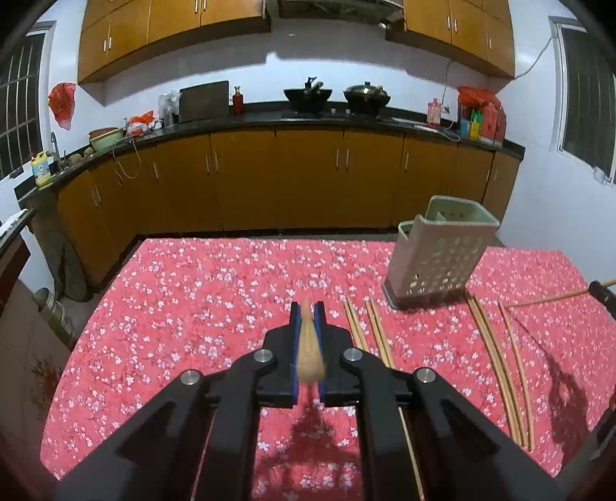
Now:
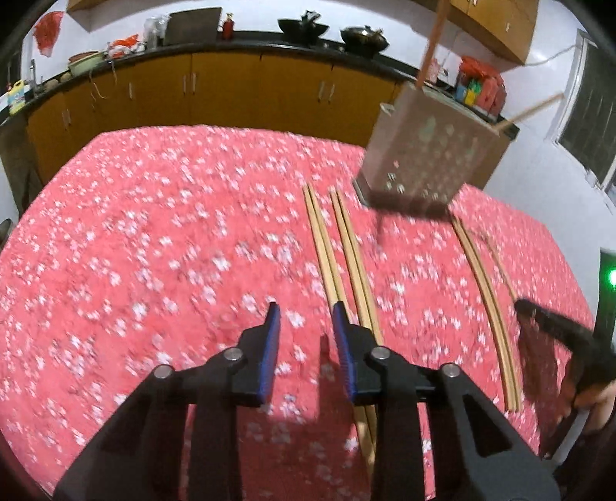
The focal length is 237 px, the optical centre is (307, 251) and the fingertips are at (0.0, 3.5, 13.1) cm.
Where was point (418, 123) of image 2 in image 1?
[430, 246]
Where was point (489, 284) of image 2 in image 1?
[498, 350]
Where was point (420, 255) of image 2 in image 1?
[439, 343]
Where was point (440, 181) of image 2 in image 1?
[453, 275]
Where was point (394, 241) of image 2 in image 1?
[418, 337]
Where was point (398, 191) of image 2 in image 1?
[419, 293]
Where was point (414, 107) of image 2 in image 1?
[424, 236]
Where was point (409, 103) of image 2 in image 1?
[420, 234]
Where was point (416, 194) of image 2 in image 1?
[434, 290]
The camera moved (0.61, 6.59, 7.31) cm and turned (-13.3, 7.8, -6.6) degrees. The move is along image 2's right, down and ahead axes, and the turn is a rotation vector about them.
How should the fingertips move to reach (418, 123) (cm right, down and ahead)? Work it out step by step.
Match in image 1: (430, 246)
Lens distortion: too large to triangulate
Estimated depth: about 17.1 cm
Right of the camera: about 9.9 cm
Down from the camera: about -11.3 cm
Offset = (right, down, depth) - fingertips = (9.9, -11.3, 17.1) - (0.0, 3.5, 13.1) = (9.9, -14.8, 4.0) cm
Between the fingers? no
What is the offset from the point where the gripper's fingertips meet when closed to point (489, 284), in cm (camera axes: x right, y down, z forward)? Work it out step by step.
Match in image 1: (498, 350)
Lens distortion: too large to triangulate
Estimated depth: about 21.1 cm
Right of the camera: about 20.9 cm
Down from the camera: about 3.8 cm
Offset = (right, down, depth) - fingertips = (20.9, 3.8, 21.1) - (0.0, 3.5, 13.1) = (20.9, 0.3, 8.0) cm
Between the fingers? no
